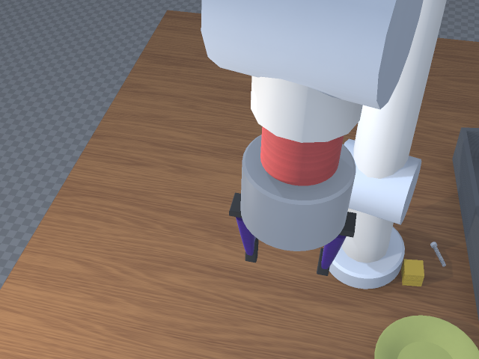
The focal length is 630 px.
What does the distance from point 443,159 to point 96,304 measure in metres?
0.64

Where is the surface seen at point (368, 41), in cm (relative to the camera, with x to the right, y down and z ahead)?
(6.2, -6.6, 30.0)

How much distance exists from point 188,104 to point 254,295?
0.46m

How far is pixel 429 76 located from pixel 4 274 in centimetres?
127.0

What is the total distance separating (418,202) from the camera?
104.2cm

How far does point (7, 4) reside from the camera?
9.143 ft

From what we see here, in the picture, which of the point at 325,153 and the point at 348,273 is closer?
the point at 325,153

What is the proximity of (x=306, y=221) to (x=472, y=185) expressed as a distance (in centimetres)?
62.7

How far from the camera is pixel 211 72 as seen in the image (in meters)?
1.31

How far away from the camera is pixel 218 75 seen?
1299mm

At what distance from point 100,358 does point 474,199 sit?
0.59 m

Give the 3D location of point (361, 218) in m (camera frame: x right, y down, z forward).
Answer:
(0.166, 0.052, 0.855)

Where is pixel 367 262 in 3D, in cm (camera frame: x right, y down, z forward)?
(18.7, 12.1, 92.1)

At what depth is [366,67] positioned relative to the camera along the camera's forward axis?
30.8 centimetres

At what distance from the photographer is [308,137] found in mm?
372

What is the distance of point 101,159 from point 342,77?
88.1 centimetres

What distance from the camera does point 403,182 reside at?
79.0cm

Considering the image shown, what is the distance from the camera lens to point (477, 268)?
0.91m

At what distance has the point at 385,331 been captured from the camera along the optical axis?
2.828 feet

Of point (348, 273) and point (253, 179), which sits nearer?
point (253, 179)

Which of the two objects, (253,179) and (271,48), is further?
(253,179)

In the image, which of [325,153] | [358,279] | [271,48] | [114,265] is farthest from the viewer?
[114,265]

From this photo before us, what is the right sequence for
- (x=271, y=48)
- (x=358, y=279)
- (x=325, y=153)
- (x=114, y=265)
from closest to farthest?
(x=271, y=48) < (x=325, y=153) < (x=358, y=279) < (x=114, y=265)
